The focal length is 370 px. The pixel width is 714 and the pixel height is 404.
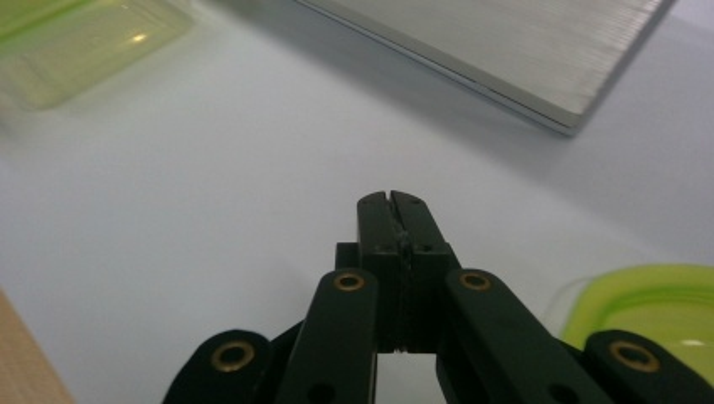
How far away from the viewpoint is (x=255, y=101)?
231 mm

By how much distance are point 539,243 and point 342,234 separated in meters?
0.096

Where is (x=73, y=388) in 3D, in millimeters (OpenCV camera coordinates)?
(-116, 77, 150)

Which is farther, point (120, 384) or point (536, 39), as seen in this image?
point (536, 39)

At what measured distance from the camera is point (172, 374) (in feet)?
0.495

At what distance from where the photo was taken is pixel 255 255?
0.583 feet

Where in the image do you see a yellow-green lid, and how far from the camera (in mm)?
[666,307], 158 mm

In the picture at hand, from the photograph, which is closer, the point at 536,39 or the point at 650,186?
the point at 650,186

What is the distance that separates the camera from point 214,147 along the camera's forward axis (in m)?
0.212

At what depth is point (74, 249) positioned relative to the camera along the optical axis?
18.2cm

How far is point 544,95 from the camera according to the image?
205mm

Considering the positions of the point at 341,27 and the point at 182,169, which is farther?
the point at 341,27

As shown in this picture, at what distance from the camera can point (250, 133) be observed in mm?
217

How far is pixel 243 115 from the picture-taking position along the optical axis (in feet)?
0.737

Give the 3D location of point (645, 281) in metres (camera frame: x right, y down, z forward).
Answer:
(0.130, 0.036, 0.163)

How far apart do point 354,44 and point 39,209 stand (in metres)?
0.213

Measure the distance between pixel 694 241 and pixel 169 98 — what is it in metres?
0.300

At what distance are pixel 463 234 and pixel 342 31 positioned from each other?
175 mm
